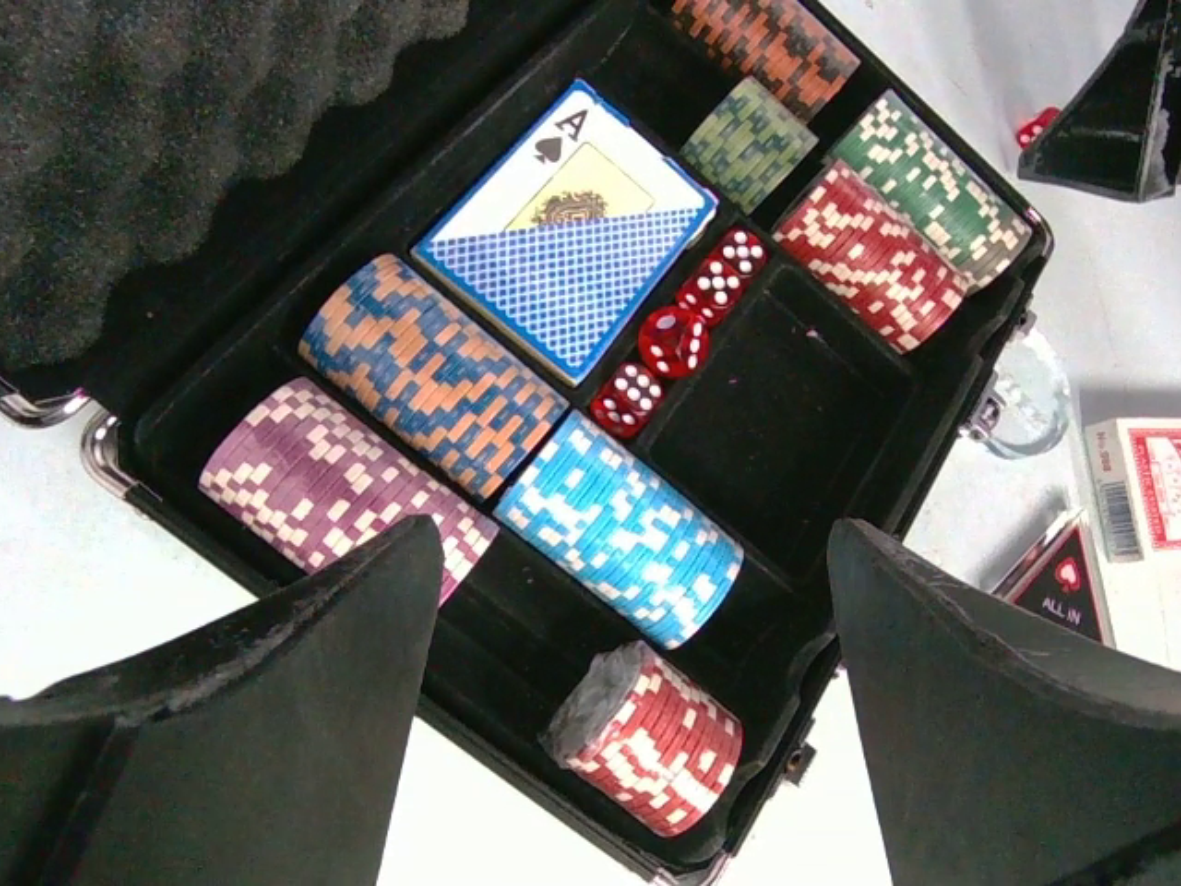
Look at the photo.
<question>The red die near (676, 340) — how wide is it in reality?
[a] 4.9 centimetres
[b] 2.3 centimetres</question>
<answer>b</answer>
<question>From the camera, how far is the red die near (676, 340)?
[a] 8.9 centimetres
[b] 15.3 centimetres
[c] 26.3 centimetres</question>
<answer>c</answer>
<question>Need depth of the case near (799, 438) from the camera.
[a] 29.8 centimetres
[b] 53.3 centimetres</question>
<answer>a</answer>
